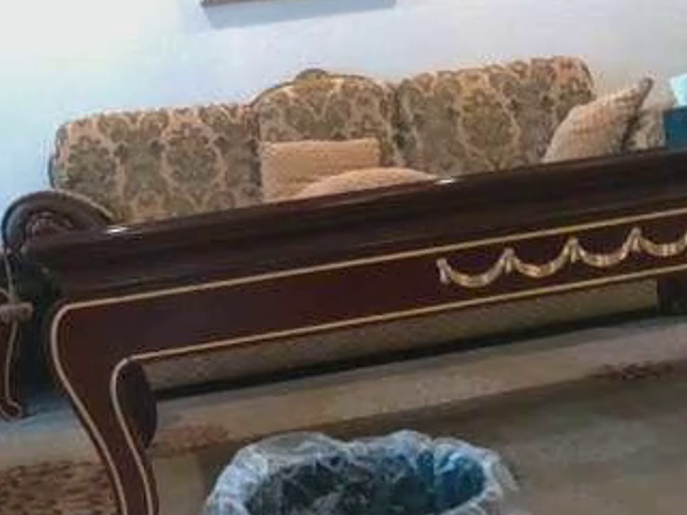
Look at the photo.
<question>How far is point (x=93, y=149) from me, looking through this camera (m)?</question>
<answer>3.014</answer>
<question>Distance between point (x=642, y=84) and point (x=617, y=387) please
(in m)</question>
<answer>1.292</answer>
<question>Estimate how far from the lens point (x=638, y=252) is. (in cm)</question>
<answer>144.7</answer>
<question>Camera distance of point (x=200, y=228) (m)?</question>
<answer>1.224</answer>
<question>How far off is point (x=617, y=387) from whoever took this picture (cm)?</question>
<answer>197.9</answer>
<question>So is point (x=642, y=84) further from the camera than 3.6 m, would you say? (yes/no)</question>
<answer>No.</answer>
